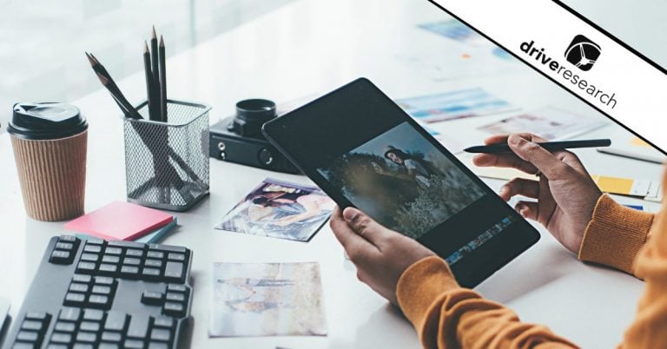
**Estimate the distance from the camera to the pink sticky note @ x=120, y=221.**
Around 1.042 m.

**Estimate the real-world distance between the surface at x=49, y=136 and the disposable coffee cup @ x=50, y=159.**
Around 0.022 m.

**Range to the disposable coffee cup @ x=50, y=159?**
Around 1.026 m.

